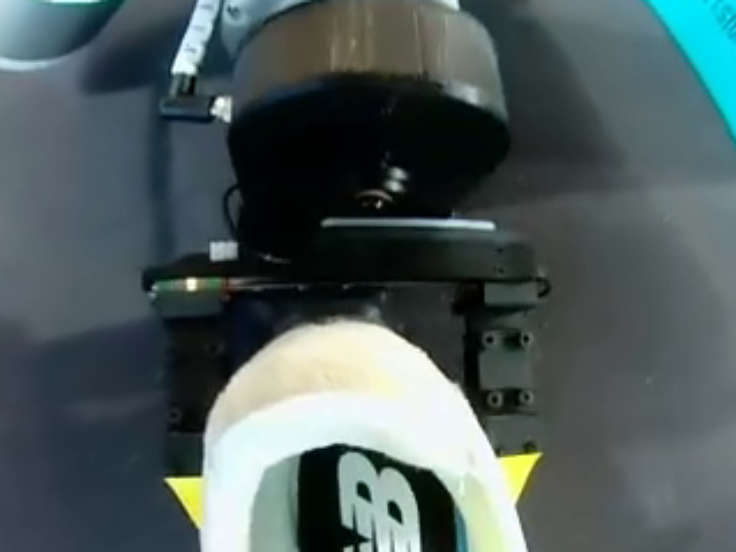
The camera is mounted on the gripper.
[INFO] further back: the surface at [72, 121] or the insole at [374, 506]: the surface at [72, 121]
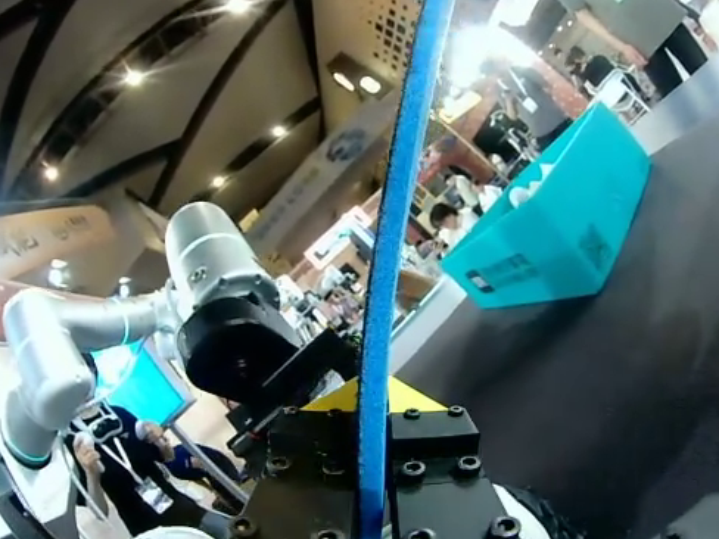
[INFO] further back: the surface at [590, 265] or the insole at [405, 198]: the surface at [590, 265]
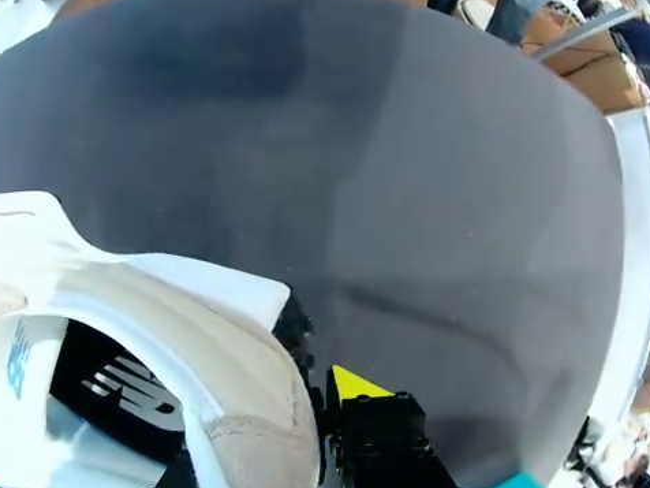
[INFO] further back: the surface at [518, 402] or the surface at [378, 73]: the surface at [518, 402]
